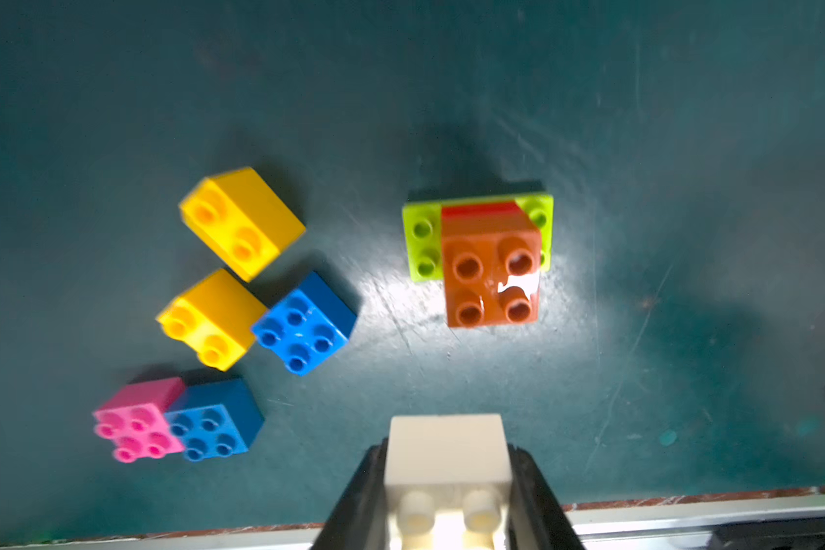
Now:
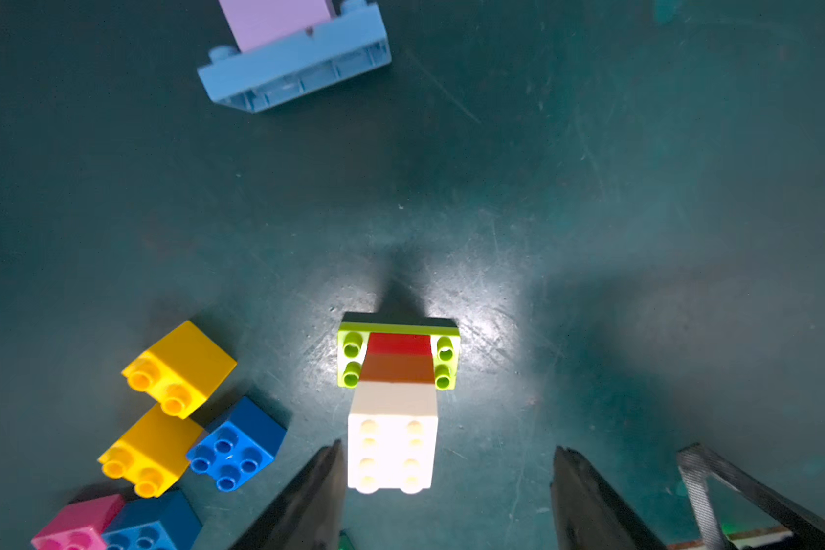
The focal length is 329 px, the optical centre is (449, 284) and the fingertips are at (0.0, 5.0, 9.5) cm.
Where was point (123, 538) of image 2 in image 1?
[186, 419]
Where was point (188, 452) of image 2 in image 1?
[253, 325]
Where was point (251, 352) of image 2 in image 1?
[323, 215]
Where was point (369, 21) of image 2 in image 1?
out of view
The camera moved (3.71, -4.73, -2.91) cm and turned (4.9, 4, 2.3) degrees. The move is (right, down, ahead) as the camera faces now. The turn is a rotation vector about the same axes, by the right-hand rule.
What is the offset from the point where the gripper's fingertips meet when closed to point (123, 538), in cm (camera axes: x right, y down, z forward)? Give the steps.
In image 1: (186, 419)
Lens distortion: small, but non-square pixels can throw off triangulation
Depth ≈ 18.0 cm
Right of the camera ≈ -17.9 cm
Down from the camera ≈ 13.1 cm
Offset = (right, down, depth) - fingertips = (-17.9, 13.1, 18.0) - (0.0, 5.0, 9.5) = (-17.9, 8.1, 8.5) cm
Between the fingers? no
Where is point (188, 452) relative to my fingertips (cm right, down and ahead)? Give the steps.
In image 1: (253, 325)
Lens distortion: small, but non-square pixels can throw off triangulation
Depth ≈ 16.8 cm
Right of the camera ≈ -13.4 cm
Down from the camera ≈ 8.1 cm
Offset = (right, down, depth) - fingertips = (-13.4, 8.1, 16.8) - (0.0, 5.0, 9.5) = (-13.4, 3.1, 7.3) cm
Between the fingers? no
